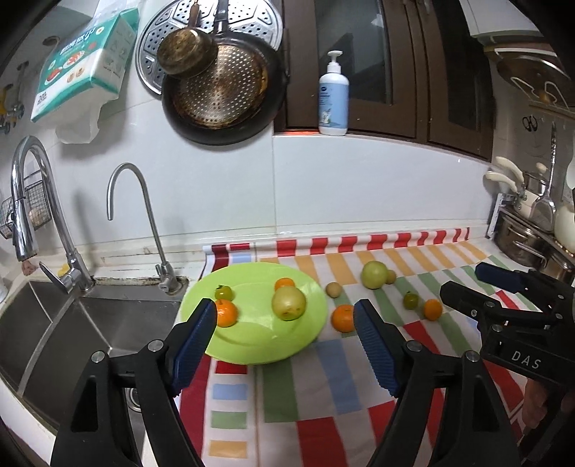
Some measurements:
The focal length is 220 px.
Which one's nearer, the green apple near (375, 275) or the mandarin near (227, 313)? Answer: That's the mandarin.
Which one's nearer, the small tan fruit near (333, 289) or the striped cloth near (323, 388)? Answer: That's the striped cloth.
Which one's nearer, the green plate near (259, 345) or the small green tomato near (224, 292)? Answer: That's the green plate.
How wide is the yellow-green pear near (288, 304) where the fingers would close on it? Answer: Something like 4.7 centimetres.
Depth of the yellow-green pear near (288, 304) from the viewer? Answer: That's 28.4 centimetres.
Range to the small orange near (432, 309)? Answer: Looks like 27.5 centimetres.
